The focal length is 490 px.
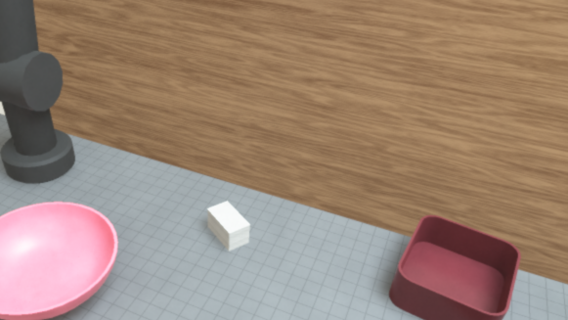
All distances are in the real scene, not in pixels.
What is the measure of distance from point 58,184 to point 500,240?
1.816 ft

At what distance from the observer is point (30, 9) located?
56.1cm

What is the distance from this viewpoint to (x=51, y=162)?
2.078 ft

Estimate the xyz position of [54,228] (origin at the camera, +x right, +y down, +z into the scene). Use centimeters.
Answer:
(-26.9, 8.0, 54.9)

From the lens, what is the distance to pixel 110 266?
48.0cm

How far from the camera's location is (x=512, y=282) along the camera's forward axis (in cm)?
52.2

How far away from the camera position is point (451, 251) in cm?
60.9

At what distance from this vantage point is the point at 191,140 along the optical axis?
100.2 centimetres

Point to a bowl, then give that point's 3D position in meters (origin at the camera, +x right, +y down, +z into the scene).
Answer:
[37,261], at (-0.279, 0.115, 0.526)

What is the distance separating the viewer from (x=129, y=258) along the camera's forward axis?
1.804 ft

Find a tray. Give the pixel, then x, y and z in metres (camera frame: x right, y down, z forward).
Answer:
(458, 275), at (0.194, 0.131, 0.579)

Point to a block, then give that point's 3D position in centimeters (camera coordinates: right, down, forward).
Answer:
[228,225], at (-6.6, 7.7, 57.0)

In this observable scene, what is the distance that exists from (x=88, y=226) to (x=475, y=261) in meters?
0.453

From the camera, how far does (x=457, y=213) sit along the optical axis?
885mm

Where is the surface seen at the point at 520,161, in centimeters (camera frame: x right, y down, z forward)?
(35.6, 0.5, 80.0)
